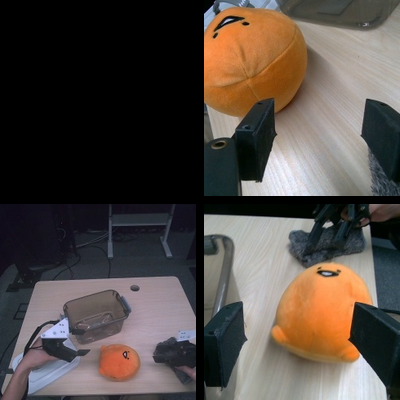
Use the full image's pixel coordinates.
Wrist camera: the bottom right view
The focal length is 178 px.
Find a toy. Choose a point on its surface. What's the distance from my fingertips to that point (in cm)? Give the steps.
Where the fingertips would meet: at (297, 313), depth ≈ 11.4 cm
Toy: at (321, 312), depth ≈ 20.3 cm
Forward = object depth - fingertip depth = 20.3 - 11.4 = 8.9 cm
Right of the fingertips ≈ 3.6 cm
Down from the fingertips ≈ 0.4 cm
Straight-line distance = sqrt(forward^2 + right^2 + down^2) = sqrt(8.9^2 + 3.6^2 + 0.4^2) = 9.6 cm
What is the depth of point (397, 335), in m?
0.07
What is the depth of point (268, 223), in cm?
53.4
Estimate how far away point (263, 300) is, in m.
0.34
